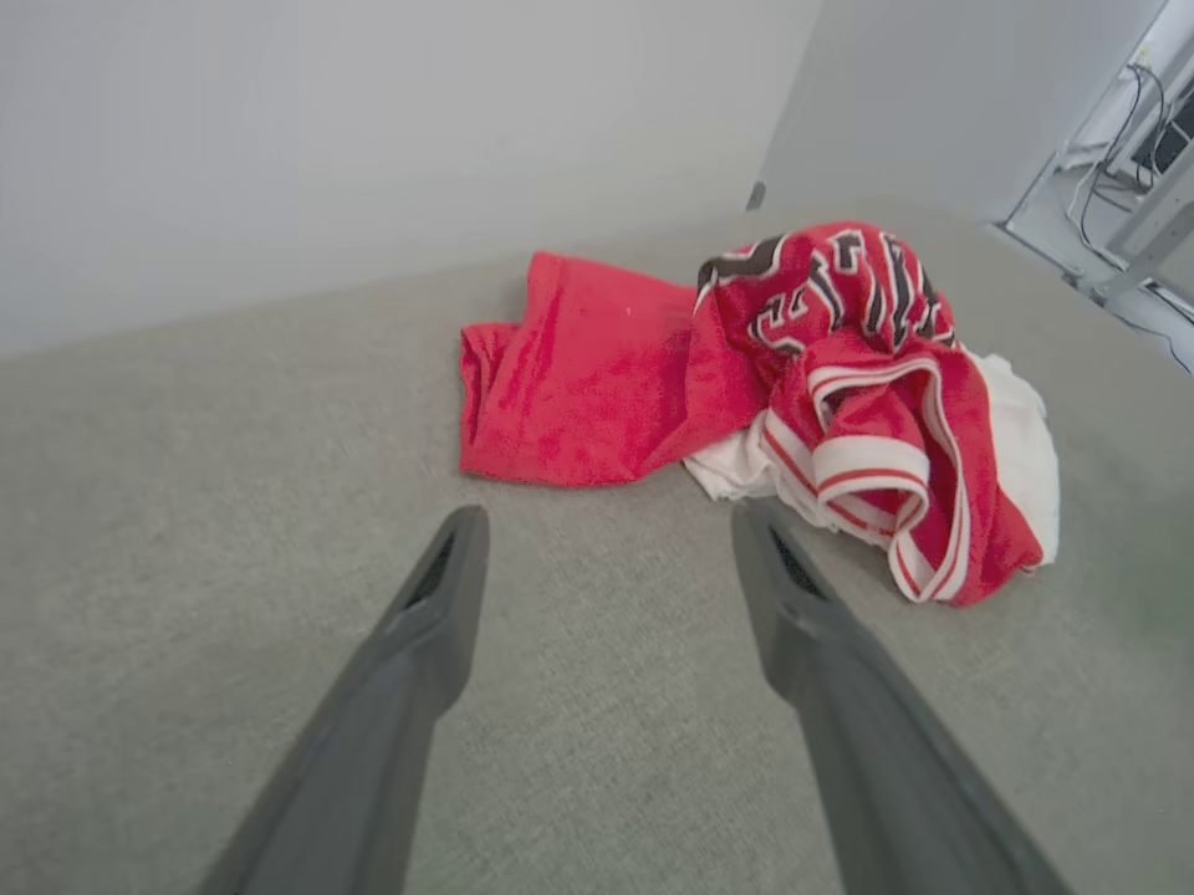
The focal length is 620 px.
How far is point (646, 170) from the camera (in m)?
0.585
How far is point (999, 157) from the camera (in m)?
1.043
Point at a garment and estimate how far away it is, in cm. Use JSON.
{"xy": [791, 374], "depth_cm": 28.0}
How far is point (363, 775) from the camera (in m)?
0.061
